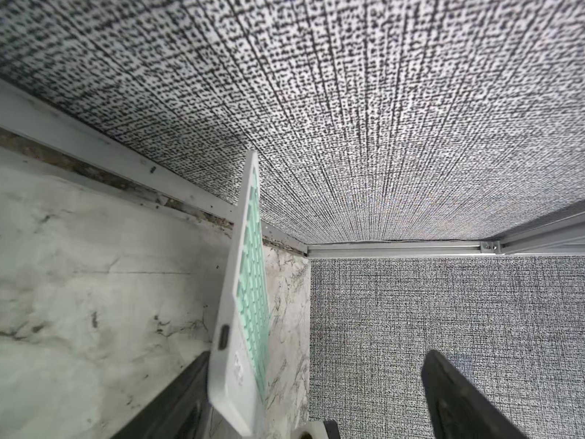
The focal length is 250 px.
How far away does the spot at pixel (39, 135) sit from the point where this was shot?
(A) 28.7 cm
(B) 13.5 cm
B
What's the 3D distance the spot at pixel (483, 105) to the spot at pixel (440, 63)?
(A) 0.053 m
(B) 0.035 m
A
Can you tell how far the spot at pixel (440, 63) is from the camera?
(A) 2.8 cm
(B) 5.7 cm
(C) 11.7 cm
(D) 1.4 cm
C
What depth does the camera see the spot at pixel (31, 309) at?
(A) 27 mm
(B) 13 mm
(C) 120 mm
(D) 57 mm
C
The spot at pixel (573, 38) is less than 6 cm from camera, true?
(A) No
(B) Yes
A
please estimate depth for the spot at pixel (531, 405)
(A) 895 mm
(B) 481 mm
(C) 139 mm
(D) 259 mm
B
